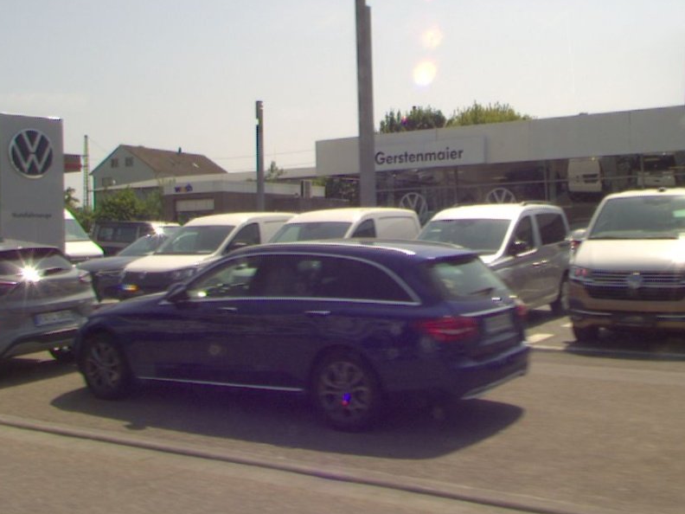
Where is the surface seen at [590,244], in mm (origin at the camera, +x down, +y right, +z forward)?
(-159, 3184, 10809)

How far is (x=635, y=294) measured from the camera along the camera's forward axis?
9.89 metres

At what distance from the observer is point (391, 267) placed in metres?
6.79

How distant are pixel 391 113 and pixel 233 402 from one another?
7149cm

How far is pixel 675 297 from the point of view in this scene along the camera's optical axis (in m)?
9.68

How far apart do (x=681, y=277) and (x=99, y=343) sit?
21.2 feet

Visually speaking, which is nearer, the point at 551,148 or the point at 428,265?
the point at 428,265

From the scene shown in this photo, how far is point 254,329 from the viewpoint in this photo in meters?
7.17

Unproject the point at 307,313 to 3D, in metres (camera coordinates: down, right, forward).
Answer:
(0.44, -0.28, 6.91)

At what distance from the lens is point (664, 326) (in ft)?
31.8

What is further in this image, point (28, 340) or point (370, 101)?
point (370, 101)

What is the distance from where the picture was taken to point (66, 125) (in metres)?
17.2

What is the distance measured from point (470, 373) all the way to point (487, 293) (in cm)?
73

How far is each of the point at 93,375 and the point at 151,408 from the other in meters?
0.83

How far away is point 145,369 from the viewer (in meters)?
8.04

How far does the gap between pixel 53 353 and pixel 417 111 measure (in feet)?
225

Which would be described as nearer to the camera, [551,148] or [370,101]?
[370,101]

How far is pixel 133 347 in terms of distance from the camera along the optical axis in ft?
26.6

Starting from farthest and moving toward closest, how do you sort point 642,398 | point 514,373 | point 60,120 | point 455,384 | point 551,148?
point 551,148 > point 60,120 > point 642,398 > point 514,373 > point 455,384

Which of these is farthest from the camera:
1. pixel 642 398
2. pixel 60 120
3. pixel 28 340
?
pixel 60 120

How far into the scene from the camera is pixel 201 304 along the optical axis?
25.2 feet

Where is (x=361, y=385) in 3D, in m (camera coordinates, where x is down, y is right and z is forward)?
(0.99, 0.15, 6.79)

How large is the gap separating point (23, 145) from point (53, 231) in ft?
5.59
